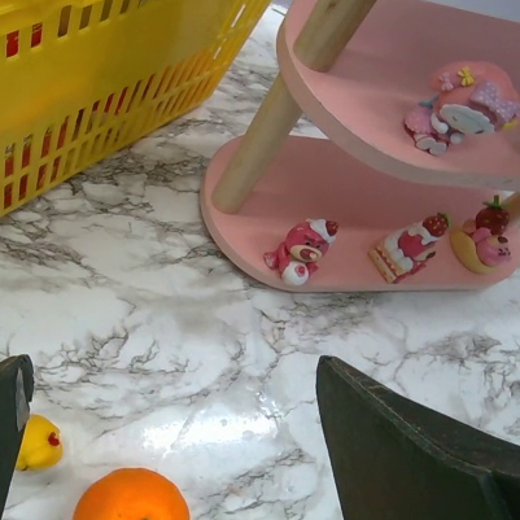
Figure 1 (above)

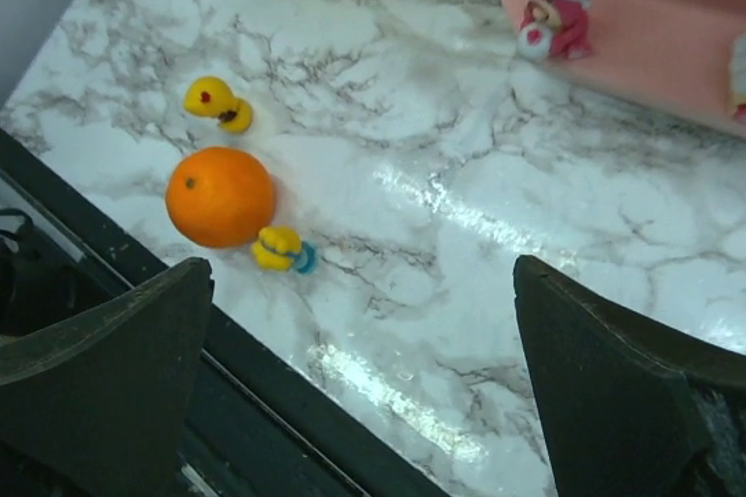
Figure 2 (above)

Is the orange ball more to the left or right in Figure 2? left
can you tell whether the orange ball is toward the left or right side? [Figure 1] left
